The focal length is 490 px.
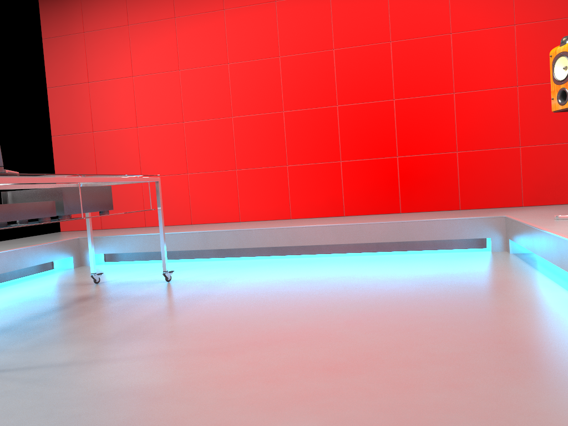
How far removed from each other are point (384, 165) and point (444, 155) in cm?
51

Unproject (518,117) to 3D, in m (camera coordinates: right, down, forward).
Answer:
(1.95, -0.79, 4.09)

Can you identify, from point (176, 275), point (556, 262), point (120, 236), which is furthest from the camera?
point (120, 236)

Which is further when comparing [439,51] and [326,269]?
[439,51]

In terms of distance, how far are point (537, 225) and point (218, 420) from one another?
218 centimetres

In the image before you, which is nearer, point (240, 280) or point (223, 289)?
point (223, 289)

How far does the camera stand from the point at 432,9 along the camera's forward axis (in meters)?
4.18

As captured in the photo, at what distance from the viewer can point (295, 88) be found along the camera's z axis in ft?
14.8

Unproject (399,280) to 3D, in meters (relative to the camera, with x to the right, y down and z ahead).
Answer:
(0.64, 0.37, 2.72)

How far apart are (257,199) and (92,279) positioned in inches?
67.5

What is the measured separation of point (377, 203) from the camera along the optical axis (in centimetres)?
440

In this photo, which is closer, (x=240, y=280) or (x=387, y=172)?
(x=240, y=280)

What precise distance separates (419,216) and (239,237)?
1438 mm

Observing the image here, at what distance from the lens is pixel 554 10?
3.97 metres

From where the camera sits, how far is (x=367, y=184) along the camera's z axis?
4410mm

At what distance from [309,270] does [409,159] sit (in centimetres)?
165

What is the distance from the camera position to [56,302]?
2792 mm

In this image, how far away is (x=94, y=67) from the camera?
195 inches

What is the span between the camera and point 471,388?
1291mm

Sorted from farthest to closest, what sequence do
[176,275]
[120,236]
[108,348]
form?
[120,236], [176,275], [108,348]

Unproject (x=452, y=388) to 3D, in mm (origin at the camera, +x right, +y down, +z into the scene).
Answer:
(445, 464, 1299)

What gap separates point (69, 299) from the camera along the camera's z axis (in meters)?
2.83

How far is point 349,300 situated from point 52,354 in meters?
1.28
